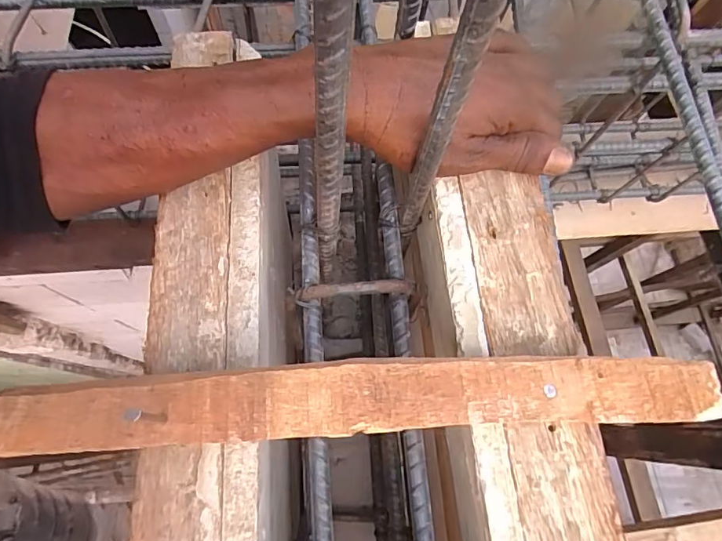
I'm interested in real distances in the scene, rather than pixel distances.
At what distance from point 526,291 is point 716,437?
720mm

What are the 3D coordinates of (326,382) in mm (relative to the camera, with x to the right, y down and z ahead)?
(-17, 50, 227)

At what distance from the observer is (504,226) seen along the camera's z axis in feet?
0.880

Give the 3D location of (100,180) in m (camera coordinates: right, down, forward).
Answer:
(-0.140, -0.049, 0.242)

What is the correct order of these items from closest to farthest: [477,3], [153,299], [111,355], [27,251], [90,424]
[477,3]
[90,424]
[153,299]
[27,251]
[111,355]

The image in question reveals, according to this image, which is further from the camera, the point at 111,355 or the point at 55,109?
the point at 111,355

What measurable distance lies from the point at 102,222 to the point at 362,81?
565mm

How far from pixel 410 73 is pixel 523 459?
0.641 feet

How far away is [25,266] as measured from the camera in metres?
0.676

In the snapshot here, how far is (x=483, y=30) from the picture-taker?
0.152m

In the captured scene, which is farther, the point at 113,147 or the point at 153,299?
the point at 153,299

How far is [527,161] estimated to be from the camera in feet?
0.857

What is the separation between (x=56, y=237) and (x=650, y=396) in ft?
2.404

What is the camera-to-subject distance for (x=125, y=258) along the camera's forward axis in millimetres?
686

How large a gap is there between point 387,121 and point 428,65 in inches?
1.54

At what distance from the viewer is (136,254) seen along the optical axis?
68.4cm

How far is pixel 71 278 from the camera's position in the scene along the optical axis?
3.331 feet

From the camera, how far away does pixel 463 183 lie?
0.274 metres

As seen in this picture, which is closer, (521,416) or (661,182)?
(521,416)

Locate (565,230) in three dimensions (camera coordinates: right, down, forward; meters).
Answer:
(0.305, -0.064, 0.730)

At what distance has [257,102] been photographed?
0.231 meters

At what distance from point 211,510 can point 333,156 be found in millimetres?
178

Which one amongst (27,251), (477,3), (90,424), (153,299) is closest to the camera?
(477,3)
